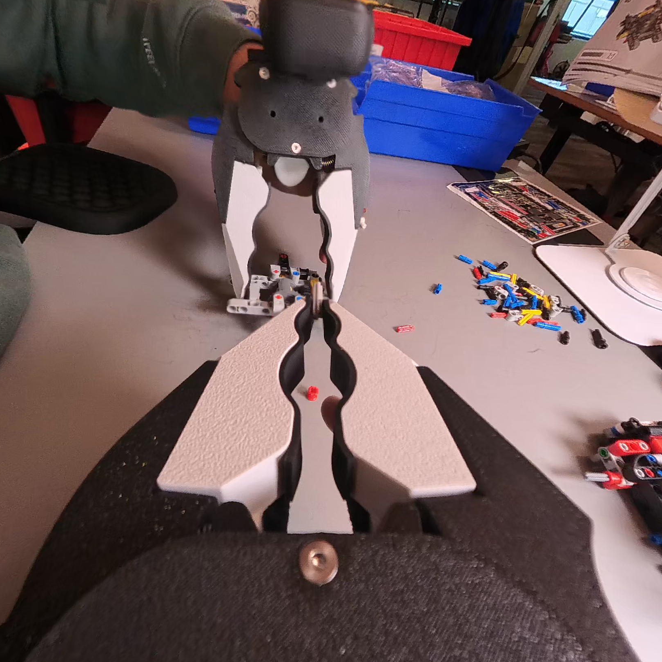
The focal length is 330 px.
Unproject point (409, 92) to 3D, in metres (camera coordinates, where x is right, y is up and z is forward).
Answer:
(0.114, 0.353, 0.493)

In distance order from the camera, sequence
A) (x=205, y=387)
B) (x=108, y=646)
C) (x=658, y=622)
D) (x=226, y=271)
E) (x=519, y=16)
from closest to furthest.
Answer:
(x=108, y=646) < (x=205, y=387) < (x=658, y=622) < (x=226, y=271) < (x=519, y=16)

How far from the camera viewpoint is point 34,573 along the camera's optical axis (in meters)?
0.054

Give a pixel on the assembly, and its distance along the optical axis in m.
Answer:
[264, 287], 0.260 m

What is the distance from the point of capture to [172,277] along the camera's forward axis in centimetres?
28.1

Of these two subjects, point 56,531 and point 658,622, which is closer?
point 56,531

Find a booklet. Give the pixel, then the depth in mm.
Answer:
(522, 208), 521 mm

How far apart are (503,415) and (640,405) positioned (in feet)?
0.434

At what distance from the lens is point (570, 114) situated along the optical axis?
186.9 cm

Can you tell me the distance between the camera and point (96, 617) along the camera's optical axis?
0.043 metres

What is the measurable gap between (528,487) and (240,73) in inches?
9.39

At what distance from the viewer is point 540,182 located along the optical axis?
2.041 feet

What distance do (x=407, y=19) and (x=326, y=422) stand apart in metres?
1.162

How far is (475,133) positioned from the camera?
550 mm

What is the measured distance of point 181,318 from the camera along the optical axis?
25.3 centimetres

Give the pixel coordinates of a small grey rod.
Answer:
(315, 293)

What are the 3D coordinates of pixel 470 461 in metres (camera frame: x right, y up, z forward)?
(0.029, -0.027, 0.070)

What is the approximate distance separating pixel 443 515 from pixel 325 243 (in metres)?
0.214

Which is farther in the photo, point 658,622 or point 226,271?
point 226,271

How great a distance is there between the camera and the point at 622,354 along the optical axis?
323mm
